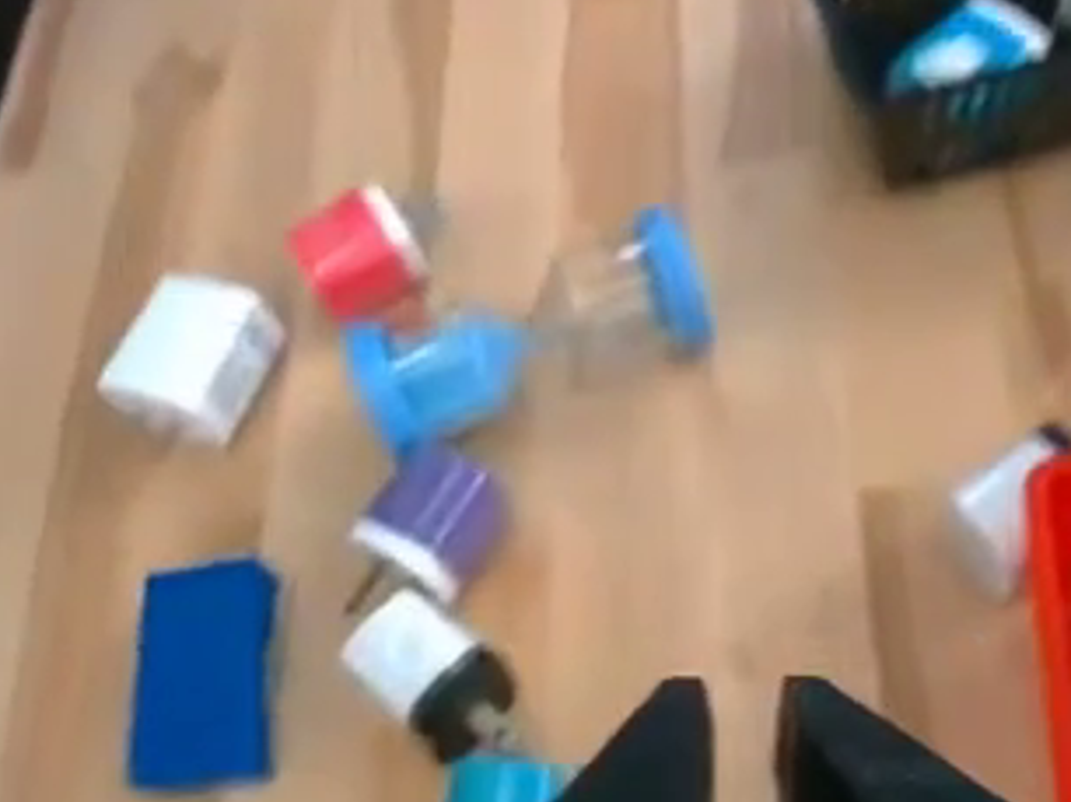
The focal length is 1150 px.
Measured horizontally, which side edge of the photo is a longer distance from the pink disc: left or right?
Right

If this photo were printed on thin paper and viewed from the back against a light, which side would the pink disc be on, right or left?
Right

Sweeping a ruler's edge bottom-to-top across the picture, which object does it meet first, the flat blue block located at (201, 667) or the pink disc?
The flat blue block

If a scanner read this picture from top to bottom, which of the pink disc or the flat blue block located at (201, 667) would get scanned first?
The pink disc

